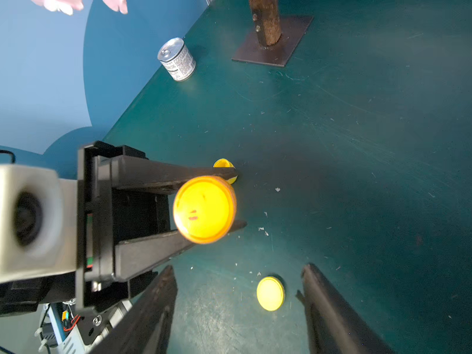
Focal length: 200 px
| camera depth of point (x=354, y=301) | 22.9 centimetres. |
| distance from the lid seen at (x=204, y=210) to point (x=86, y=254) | 8.0 centimetres. |
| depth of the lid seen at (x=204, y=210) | 10.3 centimetres. |
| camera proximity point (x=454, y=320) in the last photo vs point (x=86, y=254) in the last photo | Point (x=86, y=254) in the last photo. |
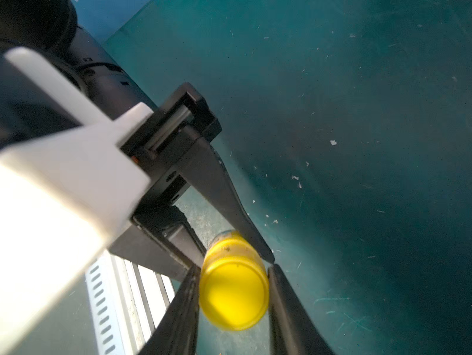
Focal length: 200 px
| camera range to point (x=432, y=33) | 23.6 centimetres. |
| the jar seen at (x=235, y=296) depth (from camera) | 8.8 centimetres. |
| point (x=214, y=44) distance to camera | 33.6 centimetres. |
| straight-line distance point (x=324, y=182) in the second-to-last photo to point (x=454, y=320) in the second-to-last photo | 17.2 centimetres. |
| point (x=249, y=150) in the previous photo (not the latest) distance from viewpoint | 35.5 centimetres. |
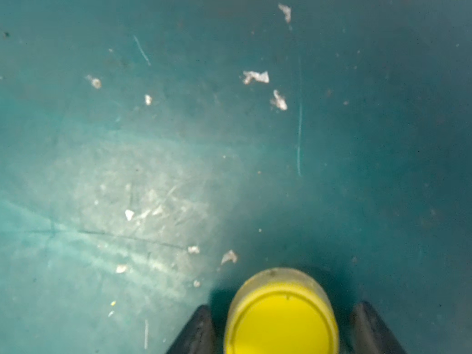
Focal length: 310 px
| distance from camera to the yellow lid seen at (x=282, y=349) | 8.6 centimetres. |
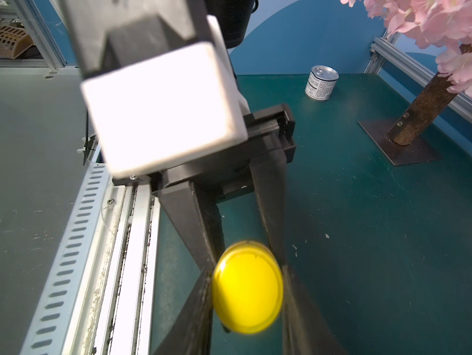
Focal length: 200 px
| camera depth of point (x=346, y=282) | 28.7 centimetres. |
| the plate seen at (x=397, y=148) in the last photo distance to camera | 45.5 centimetres. |
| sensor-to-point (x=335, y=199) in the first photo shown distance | 27.6 centimetres. |
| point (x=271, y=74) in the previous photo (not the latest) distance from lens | 9.5 centimetres. |
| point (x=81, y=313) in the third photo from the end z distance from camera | 29.0 centimetres. |
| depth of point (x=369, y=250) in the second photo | 20.9 centimetres. |
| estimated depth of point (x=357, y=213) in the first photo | 26.0 centimetres. |
